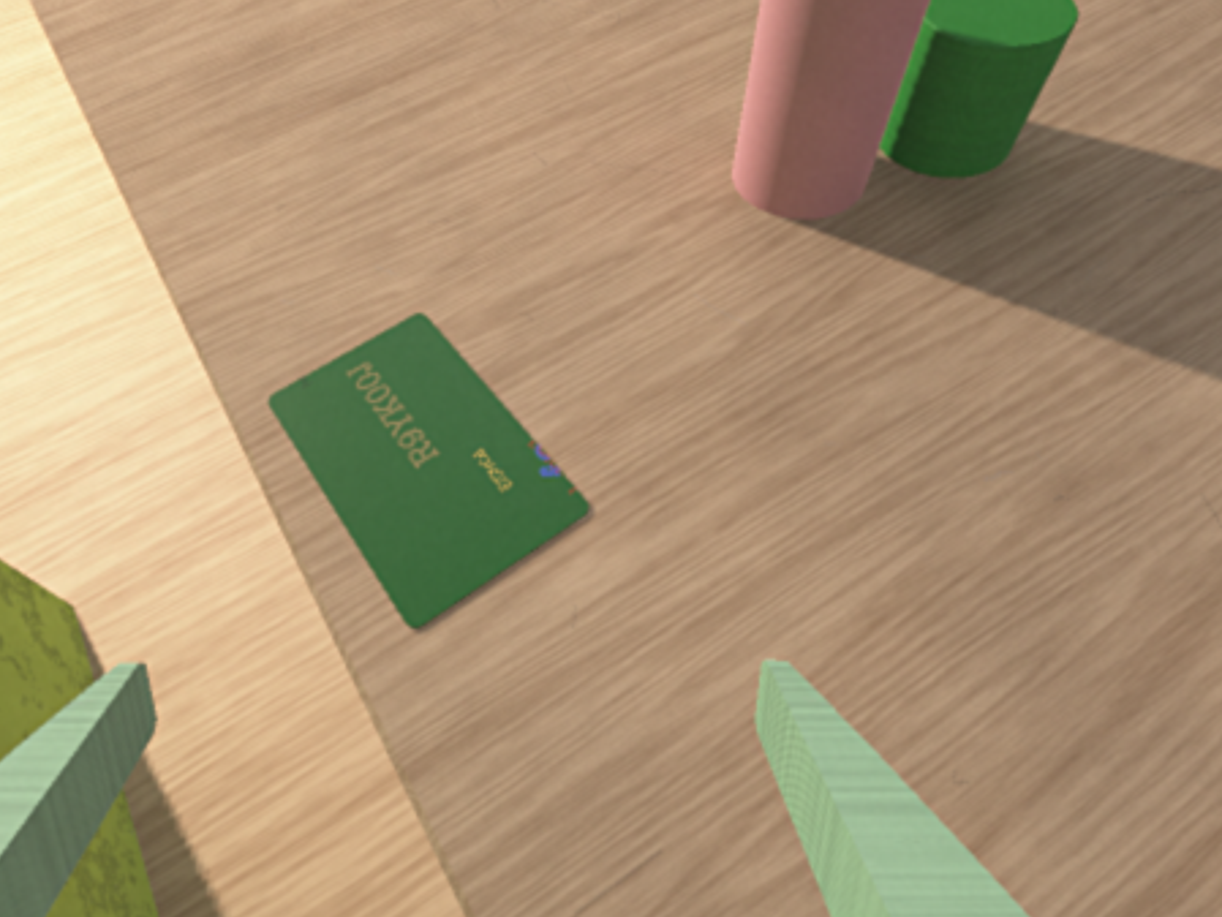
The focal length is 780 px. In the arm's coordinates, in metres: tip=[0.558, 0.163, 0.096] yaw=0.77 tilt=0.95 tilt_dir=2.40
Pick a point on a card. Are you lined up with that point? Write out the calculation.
Card: at (425, 466)
Where the gripper would land, going straight down: (496, 765)
Error right in the image ≈ -0.020 m
Error up in the image ≈ 0.075 m
Image right, in the arm's axes = (cos(yaw), sin(yaw)) = (cos(0.77), sin(0.77)) = (0.718, 0.696)
Image up, in the arm's axes = (-sin(yaw), cos(yaw)) = (-0.696, 0.718)
Move = error right · image right + error up · image up = -0.020 · (0.718, 0.696) + 0.075 · (-0.696, 0.718) = (-0.067, 0.040) m
Target = tip + move = (0.558, 0.163) + (-0.067, 0.040) = (0.491, 0.203) m
Distance to move = √((-0.067)² + 0.040²) = 0.078 m
Lined up (within 0.02 m)? 0.078 ≥ 0.02, so no
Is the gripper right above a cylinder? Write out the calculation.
Cylinder: at (842, 12)
Where the gripper would land, going straight down: (496, 765)
Error right in the image ≈ 0.092 m
Error up in the image ≈ 0.160 m
Image right, in the arm's axes = (cos(yaw), sin(yaw)) = (cos(0.77), sin(0.77)) = (0.718, 0.696)
Image up, in the arm's axes = (-sin(yaw), cos(yaw)) = (-0.696, 0.718)
Move = error right · image right + error up · image up = 0.092 · (0.718, 0.696) + 0.160 · (-0.696, 0.718) = (-0.045, 0.179) m
Target = tip + move = (0.558, 0.163) + (-0.045, 0.179) = (0.513, 0.342) m
Distance to move = √((-0.045)² + 0.179²) = 0.185 m
Lined up (within 0.02 m)? 0.185 ≥ 0.02, so no
